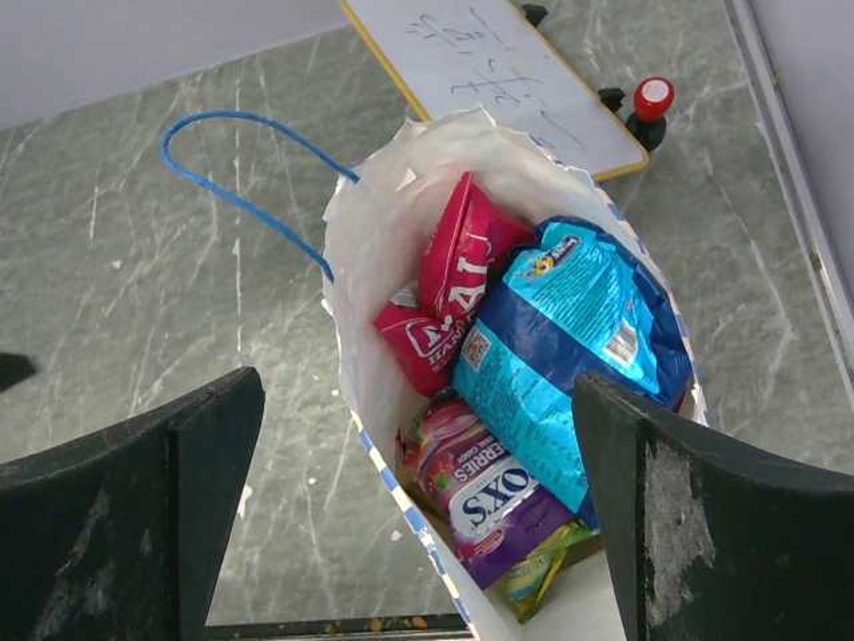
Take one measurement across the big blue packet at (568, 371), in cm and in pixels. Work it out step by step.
Actual size: about 16.5 cm
Edge pixels: (511, 450), (644, 268)
Size in the image = sqrt((644 - 511)^2 + (450 - 268)^2) = 225 px
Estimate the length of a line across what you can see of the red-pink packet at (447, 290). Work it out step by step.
Actual size: about 14.9 cm
Edge pixels: (401, 368), (498, 208)
Size in the image = sqrt((498 - 401)^2 + (368 - 208)^2) = 187 px
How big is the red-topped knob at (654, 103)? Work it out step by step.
Actual size: about 3.9 cm
Edge pixels: (654, 76), (654, 120)
Size in the image = 120 - 76 = 44 px
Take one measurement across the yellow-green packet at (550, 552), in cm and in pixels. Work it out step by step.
Actual size: about 7.8 cm
Edge pixels: (513, 604), (574, 521)
Size in the image = sqrt((574 - 513)^2 + (604 - 521)^2) = 103 px
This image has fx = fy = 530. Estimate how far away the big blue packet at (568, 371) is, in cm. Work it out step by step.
Depth = focal length * actual size / size in the image = 530 * 16.5 / 225 = 38.9 cm
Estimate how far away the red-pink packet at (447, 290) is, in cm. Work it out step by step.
Depth = focal length * actual size / size in the image = 530 * 14.9 / 187 = 42.2 cm
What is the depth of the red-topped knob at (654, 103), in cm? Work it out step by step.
Depth = focal length * actual size / size in the image = 530 * 3.9 / 44 = 47.0 cm
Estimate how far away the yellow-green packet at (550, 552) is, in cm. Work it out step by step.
Depth = focal length * actual size / size in the image = 530 * 7.8 / 103 = 40.1 cm
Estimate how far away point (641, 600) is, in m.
0.106
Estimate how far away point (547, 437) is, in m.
0.376
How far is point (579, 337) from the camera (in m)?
0.383
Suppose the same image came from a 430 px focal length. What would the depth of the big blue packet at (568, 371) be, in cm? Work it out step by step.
Depth = focal length * actual size / size in the image = 430 * 16.5 / 225 = 31.5 cm
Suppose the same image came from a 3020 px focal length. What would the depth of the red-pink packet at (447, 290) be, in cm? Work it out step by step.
Depth = focal length * actual size / size in the image = 3020 * 14.9 / 187 = 240.6 cm
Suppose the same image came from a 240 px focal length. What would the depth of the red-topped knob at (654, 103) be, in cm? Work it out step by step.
Depth = focal length * actual size / size in the image = 240 * 3.9 / 44 = 21.3 cm
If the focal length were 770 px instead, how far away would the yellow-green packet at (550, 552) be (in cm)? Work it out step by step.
Depth = focal length * actual size / size in the image = 770 * 7.8 / 103 = 58.3 cm
